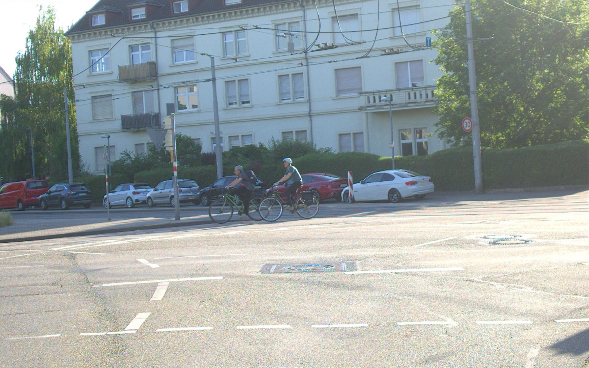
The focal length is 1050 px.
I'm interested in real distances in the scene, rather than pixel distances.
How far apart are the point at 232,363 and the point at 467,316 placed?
2.98 metres

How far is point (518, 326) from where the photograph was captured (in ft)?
30.5

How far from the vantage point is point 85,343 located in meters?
8.97

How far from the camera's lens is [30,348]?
898cm

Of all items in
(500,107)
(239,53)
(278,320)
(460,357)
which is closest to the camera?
(460,357)

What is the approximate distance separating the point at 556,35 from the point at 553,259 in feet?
116

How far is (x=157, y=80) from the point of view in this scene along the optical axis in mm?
78469

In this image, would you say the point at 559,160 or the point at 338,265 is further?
the point at 559,160

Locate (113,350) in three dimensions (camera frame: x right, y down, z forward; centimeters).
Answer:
(-148, 140, 869)

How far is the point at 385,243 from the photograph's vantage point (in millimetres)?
17674

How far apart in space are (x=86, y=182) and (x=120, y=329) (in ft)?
189

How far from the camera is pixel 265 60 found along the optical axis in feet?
242

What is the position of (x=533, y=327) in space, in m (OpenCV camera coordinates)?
(2.13, 1.29, 9.29)

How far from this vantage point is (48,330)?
9848 millimetres

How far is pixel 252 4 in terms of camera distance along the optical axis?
73916 mm

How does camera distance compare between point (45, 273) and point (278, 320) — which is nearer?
point (278, 320)

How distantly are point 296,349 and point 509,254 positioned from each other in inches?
291

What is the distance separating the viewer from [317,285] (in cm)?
1236

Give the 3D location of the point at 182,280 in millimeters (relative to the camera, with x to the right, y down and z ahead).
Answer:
(-1384, 1251, 13152)

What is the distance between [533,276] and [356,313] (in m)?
3.43

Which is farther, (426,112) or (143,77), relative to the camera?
(143,77)

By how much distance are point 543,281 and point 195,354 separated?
5296 millimetres

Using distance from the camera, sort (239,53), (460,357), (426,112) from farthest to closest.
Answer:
(239,53)
(426,112)
(460,357)
